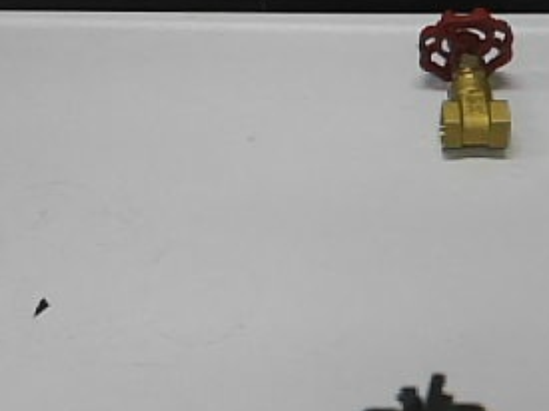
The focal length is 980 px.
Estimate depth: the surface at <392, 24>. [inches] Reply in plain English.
The z-distance from the camera to the surface at <392, 24> is 22.8 inches.
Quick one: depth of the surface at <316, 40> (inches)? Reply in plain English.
The surface at <316, 40> appears at a camera distance of 22.4 inches.
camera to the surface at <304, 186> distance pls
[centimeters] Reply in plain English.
The distance from the camera to the surface at <304, 186> is 48.2 centimeters.
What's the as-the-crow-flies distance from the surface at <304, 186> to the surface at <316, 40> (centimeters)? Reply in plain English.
The surface at <304, 186> and the surface at <316, 40> sit about 12.2 centimeters from each other.
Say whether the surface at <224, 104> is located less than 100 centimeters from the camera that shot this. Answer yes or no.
yes
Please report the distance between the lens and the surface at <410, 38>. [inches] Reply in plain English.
From the viewpoint of this photo, the surface at <410, 38> is 22.3 inches away.
